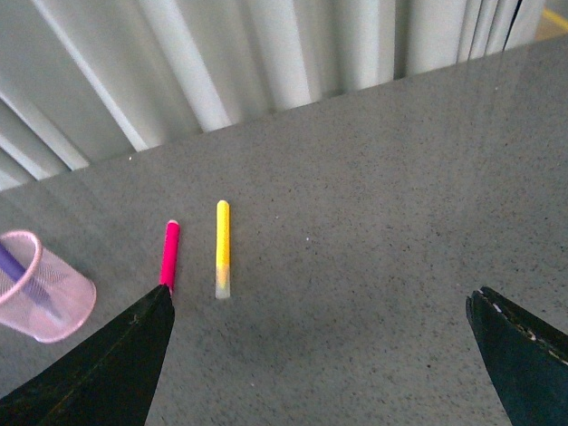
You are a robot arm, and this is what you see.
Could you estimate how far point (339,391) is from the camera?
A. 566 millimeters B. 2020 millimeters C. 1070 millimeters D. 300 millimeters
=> D
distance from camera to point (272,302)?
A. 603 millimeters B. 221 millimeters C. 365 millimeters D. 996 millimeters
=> C
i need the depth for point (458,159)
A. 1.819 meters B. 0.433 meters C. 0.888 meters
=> B
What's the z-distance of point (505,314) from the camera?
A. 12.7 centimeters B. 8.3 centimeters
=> B
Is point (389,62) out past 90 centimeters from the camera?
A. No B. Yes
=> A
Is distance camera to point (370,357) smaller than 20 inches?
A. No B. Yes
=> B
